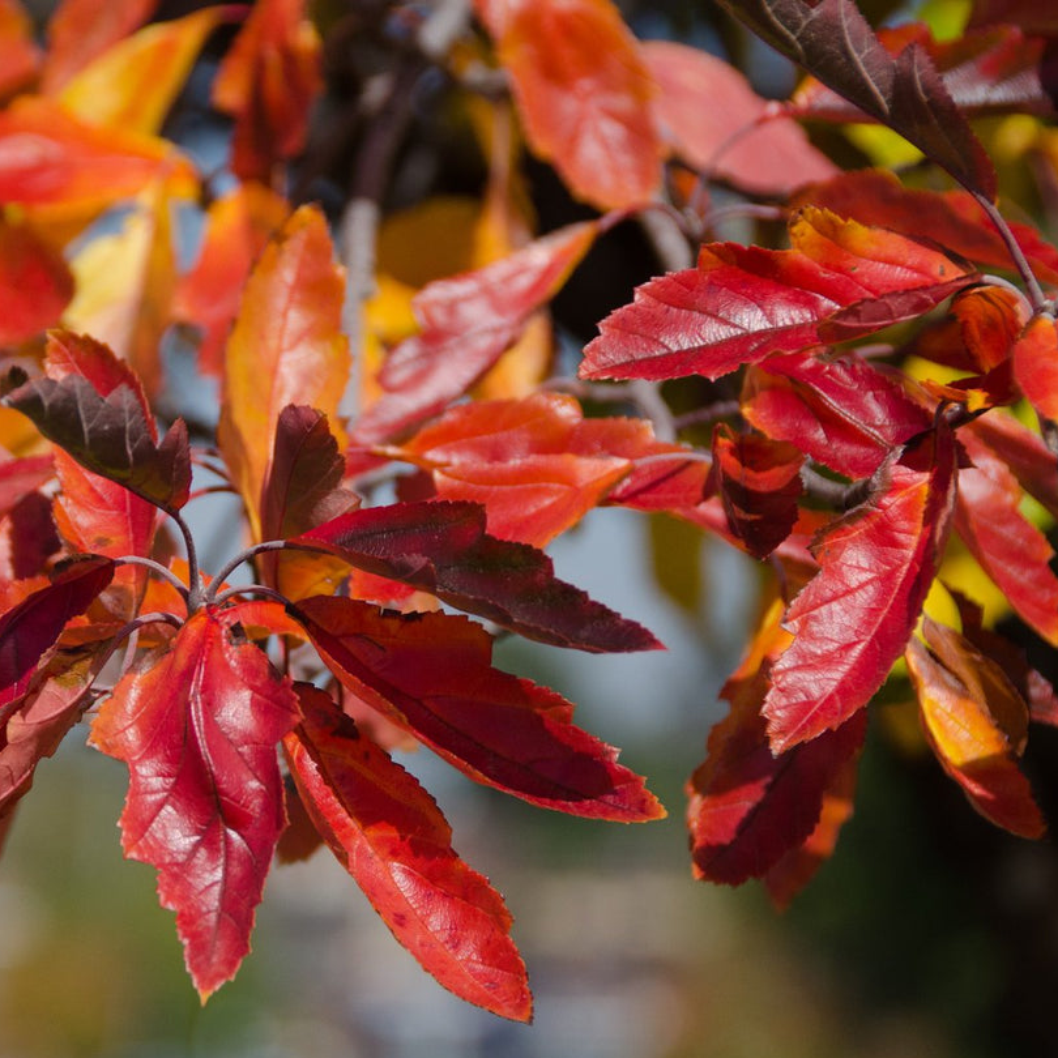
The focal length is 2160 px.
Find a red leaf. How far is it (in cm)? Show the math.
Position in the image: (203, 784)
Edge pixels: (195, 614), (210, 992)
Span in pixels = sqrt((210 - 195)**2 + (992 - 614)**2) = 378 px
Physical span ~ 5.6 cm
Distance = focal length * physical span / span in pixels = 2160 * 5.6 / 378 = 32.0 cm
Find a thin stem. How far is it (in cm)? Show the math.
Position in the image: (1012, 250)
Edge pixels: (971, 187), (1044, 308)
Span in pixels = sqrt((1044 - 971)**2 + (308 - 187)**2) = 141 px
Physical span ~ 2.2 cm
Distance = focal length * physical span / span in pixels = 2160 * 2.2 / 141 = 33.7 cm
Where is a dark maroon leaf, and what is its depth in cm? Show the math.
Position in the image: (476, 572)
Edge pixels: (325, 524), (661, 644)
Span in pixels = sqrt((661 - 325)**2 + (644 - 524)**2) = 357 px
Physical span ~ 5.3 cm
Distance = focal length * physical span / span in pixels = 2160 * 5.3 / 357 = 32.1 cm
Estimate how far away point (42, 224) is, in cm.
48.4
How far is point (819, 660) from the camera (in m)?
0.310
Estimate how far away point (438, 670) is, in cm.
32.6
